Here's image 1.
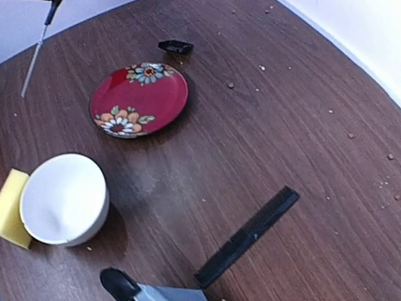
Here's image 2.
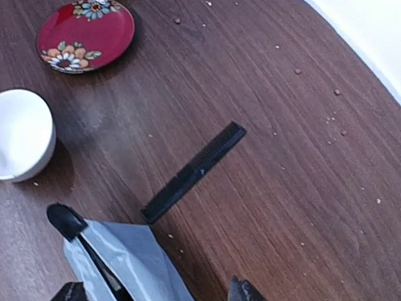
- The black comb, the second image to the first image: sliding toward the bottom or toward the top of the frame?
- Toward the bottom
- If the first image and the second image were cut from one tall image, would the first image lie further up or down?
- Up
